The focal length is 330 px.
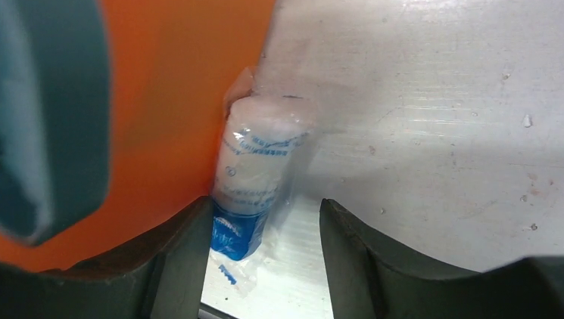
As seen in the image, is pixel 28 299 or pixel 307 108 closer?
pixel 28 299

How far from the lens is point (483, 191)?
0.118 metres

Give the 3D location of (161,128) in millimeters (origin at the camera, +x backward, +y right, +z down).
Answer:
(-105, -39, -10)

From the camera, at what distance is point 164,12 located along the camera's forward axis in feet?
0.275

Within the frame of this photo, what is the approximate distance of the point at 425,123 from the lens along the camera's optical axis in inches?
4.69

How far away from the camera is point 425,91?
0.115 meters

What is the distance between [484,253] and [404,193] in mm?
36

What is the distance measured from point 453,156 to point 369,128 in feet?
0.103

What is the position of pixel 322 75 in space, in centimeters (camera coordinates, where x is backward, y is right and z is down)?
(-13.2, 1.6, -3.4)

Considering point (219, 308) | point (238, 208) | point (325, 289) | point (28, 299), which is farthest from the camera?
point (219, 308)

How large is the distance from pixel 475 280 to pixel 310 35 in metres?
0.108

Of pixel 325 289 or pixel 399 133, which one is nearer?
pixel 399 133

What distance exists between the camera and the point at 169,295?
0.082m

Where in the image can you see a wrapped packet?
(260, 160)

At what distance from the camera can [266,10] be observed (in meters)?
0.126

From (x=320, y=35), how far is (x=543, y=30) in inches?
2.69

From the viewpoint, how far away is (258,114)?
0.399 ft

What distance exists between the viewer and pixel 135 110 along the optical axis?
9.0cm
